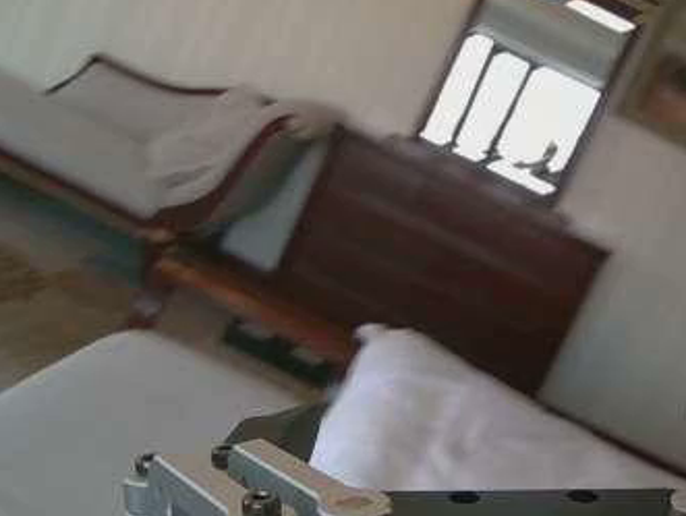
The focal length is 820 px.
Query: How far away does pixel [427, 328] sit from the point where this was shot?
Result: Pixel [427, 328] sits 3.174 m from the camera.
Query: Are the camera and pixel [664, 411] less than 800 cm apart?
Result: yep
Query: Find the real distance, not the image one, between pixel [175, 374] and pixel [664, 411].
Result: Taking depth into account, pixel [175, 374] and pixel [664, 411] are 2.632 m apart.
